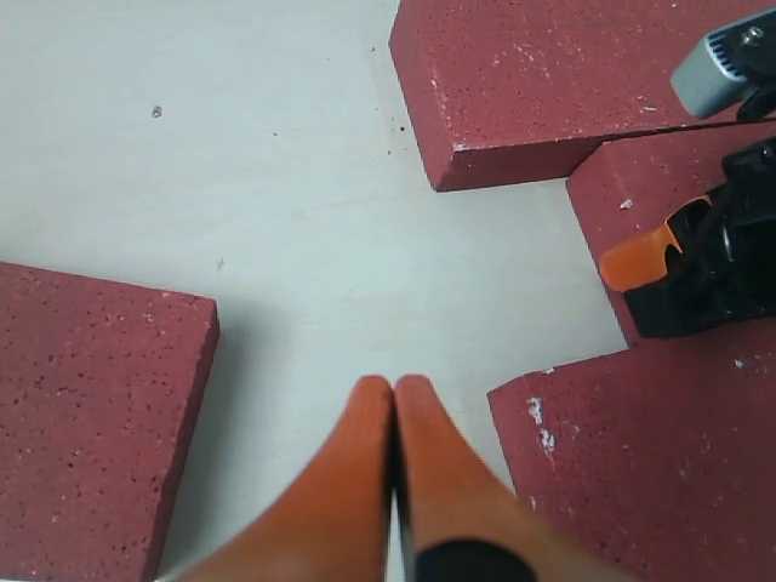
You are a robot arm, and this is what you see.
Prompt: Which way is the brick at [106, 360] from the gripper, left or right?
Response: Going by the photo, left.

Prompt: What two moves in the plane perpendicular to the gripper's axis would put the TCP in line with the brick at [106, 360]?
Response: Move 12.0cm left and 5.6cm down.

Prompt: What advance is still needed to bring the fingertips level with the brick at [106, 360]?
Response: 12.3cm forward.

